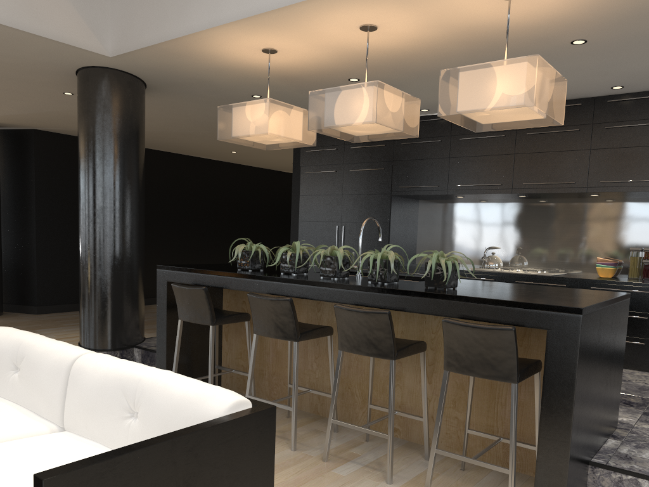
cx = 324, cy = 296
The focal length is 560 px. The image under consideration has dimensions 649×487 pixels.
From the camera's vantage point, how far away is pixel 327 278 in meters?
3.68

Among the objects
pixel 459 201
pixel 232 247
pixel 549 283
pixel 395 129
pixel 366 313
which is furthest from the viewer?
pixel 232 247

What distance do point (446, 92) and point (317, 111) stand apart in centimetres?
93

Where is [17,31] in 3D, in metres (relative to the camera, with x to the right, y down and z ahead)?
(-2.23, -1.93, 4.07)

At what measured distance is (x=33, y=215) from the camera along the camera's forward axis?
8.30m

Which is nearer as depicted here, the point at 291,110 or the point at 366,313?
the point at 366,313

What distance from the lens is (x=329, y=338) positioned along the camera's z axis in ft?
12.4

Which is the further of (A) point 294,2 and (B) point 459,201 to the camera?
(B) point 459,201

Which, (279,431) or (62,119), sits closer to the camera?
(279,431)

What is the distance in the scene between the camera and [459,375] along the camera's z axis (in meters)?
3.49

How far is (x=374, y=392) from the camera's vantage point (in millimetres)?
3894

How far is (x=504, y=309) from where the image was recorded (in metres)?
2.71

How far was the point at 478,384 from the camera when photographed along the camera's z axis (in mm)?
3425

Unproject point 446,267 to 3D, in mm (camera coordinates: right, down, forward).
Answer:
(684, -167, 3135)

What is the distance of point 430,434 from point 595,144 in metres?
3.36

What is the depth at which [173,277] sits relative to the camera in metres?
4.25

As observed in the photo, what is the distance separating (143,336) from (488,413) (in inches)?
143

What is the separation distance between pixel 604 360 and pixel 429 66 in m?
2.77

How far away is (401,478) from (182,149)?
8.03 metres

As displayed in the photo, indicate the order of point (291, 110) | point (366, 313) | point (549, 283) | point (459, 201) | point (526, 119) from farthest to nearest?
point (459, 201) > point (549, 283) > point (291, 110) > point (526, 119) > point (366, 313)

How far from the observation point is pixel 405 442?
3.73 meters

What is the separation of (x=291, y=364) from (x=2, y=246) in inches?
251

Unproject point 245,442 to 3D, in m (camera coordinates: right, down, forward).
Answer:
(-0.26, 0.48, 1.85)
